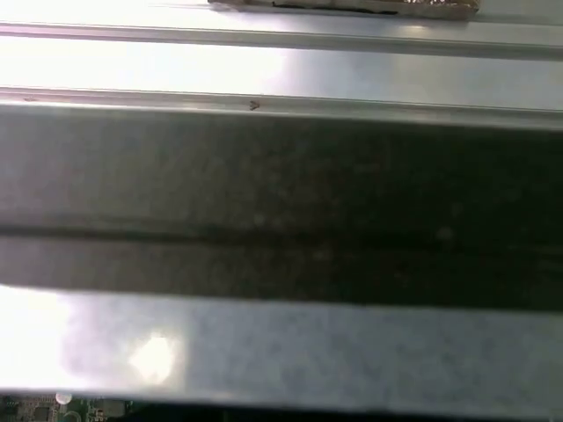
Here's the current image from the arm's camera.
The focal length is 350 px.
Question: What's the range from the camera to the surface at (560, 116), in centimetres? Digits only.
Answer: 20.4

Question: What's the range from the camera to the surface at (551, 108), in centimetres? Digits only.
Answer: 20.3

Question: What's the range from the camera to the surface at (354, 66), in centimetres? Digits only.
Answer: 20.7

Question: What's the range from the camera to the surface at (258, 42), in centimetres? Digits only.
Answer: 20.8

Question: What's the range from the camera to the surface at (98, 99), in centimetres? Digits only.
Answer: 20.5

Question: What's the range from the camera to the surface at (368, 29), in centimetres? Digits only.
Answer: 20.8

